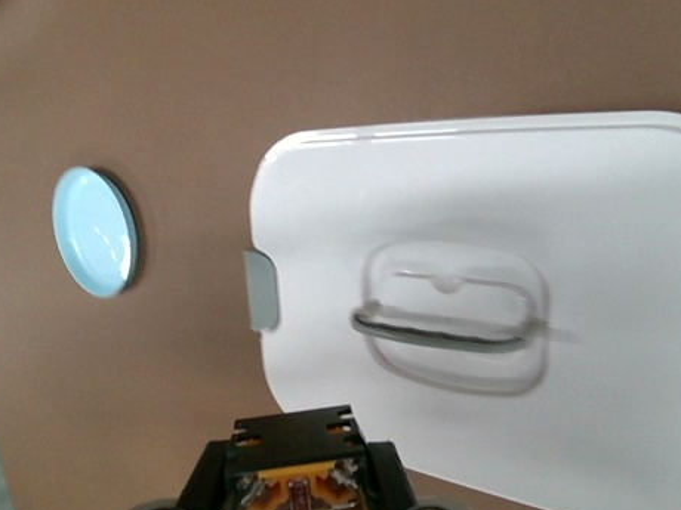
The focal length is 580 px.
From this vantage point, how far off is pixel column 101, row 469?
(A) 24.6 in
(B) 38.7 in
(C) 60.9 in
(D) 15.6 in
B
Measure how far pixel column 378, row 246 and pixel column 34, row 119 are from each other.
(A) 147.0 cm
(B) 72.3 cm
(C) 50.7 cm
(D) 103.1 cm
B
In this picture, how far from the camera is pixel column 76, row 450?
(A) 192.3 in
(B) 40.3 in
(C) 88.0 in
B
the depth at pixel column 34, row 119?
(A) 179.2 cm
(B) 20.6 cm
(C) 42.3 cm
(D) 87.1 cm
D
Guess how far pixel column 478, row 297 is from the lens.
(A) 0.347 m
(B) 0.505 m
A
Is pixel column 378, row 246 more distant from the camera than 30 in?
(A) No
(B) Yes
A
